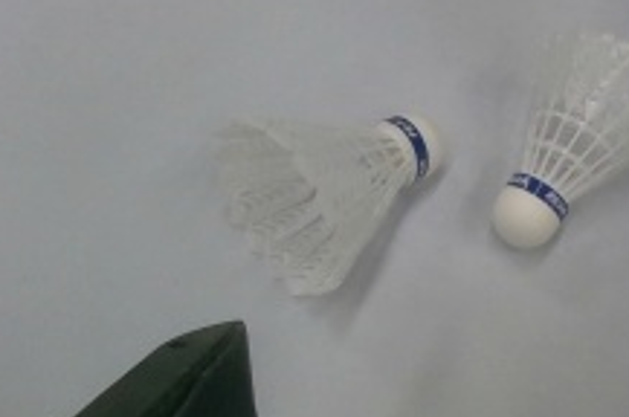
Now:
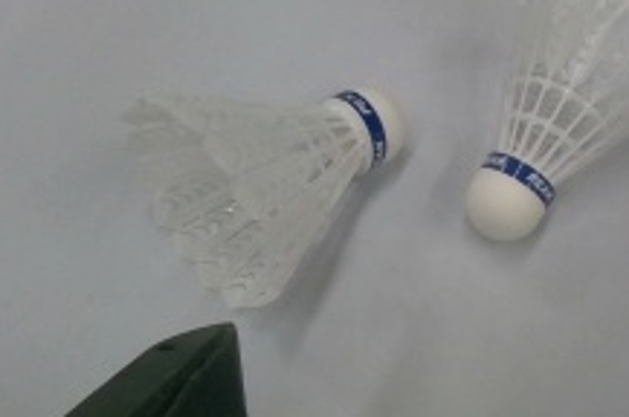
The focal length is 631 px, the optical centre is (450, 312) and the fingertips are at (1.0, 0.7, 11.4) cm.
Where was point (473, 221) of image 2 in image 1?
[498, 230]
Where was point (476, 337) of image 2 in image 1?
[498, 330]
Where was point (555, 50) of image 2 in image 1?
[573, 90]
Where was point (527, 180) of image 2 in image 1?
[546, 197]
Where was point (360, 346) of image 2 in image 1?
[400, 333]
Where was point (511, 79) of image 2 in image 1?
[535, 112]
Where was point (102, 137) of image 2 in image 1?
[185, 146]
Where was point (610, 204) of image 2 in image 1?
[615, 220]
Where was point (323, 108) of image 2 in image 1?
[377, 131]
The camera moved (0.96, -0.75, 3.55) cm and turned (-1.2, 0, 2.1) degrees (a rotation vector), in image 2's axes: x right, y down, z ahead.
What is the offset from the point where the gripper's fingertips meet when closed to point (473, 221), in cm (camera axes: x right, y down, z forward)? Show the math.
Match in image 1: (498, 230)
Lens distortion: small
Corrected for the turn = (498, 230) rotated by (1.2, 0, -2.1) degrees = (495, 215)
Parallax in x = 495 − 473 = 22 px
Pixels from centre = 495 − 450 = 45 px
Depth = (focal length × move right − pixels from centre × move ahead) / parallax = (631 × 0.96 − 45 × 3.55) / 22 = (605.76 − 159.75) / 22 = 446.01 / 22 = 20.3 cm
Right of the camera = (x − centre x) × depth / focal length = (473 − 450) × 20.3 / 631 = 0.7 cm
Down from the camera = (y − centre y) × depth / focal length = (221 − 312) × 20.3 / 631 = -2.9 cm
From the fingertips = (right, down, depth) − fingertips = (0.7, -2.9, 20.3) − (1.0, 0.7, 11.4) = (-0.3, -3.6, 8.9) cm
Would the fingertips close on that exact spot? no
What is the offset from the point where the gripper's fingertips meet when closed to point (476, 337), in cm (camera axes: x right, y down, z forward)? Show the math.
Match in image 1: (498, 330)
Lens distortion: small
Corrected for the turn = (498, 330) rotated by (1.2, 0, -2.1) degrees = (498, 315)
Parallax in x = 498 − 476 = 22 px
Pixels from centre = 498 − 450 = 48 px
Depth = (focal length × move right − pixels from centre × move ahead) / parallax = (631 × 0.96 − 48 × 3.55) / 22 = (605.76 − 170.4) / 22 = 435.36 / 22 = 19.8 cm
Right of the camera = (x − centre x) × depth / focal length = (476 − 450) × 19.8 / 631 = 0.8 cm
Down from the camera = (y − centre y) × depth / focal length = (337 − 312) × 19.8 / 631 = 0.8 cm
From the fingertips = (right, down, depth) − fingertips = (0.8, 0.8, 19.8) − (1.0, 0.7, 11.4) = (-0.2, 0.1, 8.4) cm
Would the fingertips close on that exact spot? no
